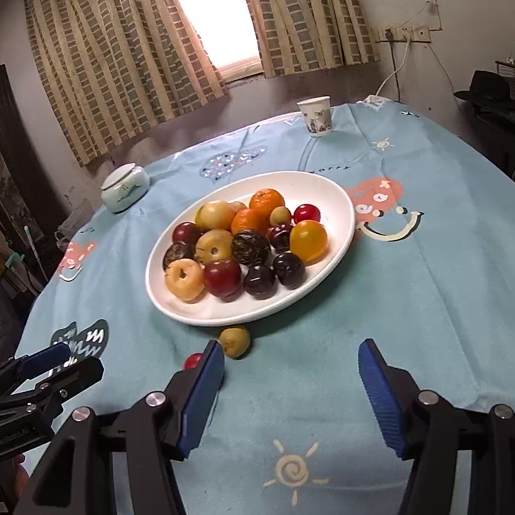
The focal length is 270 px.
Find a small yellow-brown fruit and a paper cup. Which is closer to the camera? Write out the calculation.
Small yellow-brown fruit: at (234, 340), depth ≈ 22.2 cm
Paper cup: at (315, 115), depth ≈ 50.2 cm
Depths: 22.2 < 50.2
Closer to the camera: small yellow-brown fruit
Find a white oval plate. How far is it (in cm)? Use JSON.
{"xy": [341, 199], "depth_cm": 30.2}
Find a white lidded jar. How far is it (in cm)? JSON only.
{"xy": [125, 187], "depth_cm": 53.6}
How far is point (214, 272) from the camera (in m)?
0.25
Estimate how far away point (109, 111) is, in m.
0.91
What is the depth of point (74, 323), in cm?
32.5
